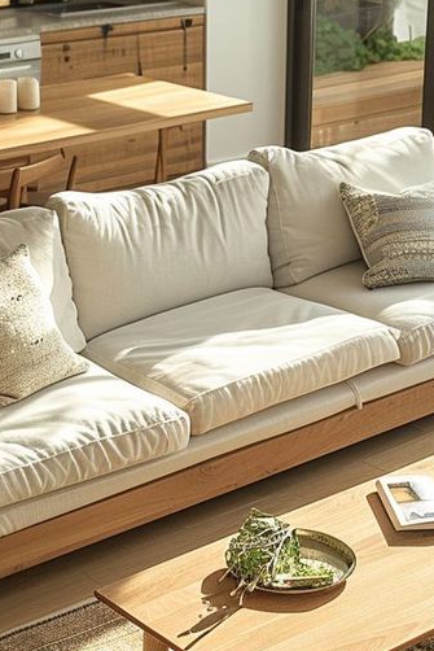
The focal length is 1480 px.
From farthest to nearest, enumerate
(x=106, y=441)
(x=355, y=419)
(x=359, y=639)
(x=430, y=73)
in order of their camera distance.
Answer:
(x=430, y=73) → (x=355, y=419) → (x=106, y=441) → (x=359, y=639)

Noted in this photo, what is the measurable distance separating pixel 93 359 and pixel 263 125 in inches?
150

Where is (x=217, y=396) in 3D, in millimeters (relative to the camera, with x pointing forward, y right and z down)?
(4507, -1, 211)

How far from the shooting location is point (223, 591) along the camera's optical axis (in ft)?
11.9

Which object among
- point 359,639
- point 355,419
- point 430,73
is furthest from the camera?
point 430,73

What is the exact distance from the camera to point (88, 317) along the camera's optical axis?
4.91m

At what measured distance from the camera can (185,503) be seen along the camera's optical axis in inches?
179

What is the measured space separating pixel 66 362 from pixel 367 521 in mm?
1100

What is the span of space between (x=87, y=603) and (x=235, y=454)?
0.72 metres

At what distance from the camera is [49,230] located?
475 centimetres

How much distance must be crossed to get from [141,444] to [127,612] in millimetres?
811

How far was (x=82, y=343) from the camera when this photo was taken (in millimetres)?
4823

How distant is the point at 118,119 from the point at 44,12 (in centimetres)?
198

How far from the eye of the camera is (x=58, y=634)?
4.04 metres

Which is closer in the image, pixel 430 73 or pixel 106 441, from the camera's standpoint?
pixel 106 441

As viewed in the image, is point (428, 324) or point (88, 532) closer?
point (88, 532)

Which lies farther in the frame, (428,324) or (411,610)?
(428,324)

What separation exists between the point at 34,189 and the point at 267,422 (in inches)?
76.1

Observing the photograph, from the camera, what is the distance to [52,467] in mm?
4094

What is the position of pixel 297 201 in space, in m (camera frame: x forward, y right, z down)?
(5.47, 0.30, -0.46)

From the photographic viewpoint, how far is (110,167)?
7.65 metres

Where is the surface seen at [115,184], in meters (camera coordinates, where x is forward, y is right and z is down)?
(7.73, -0.53, -0.73)

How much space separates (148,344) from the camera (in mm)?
4810
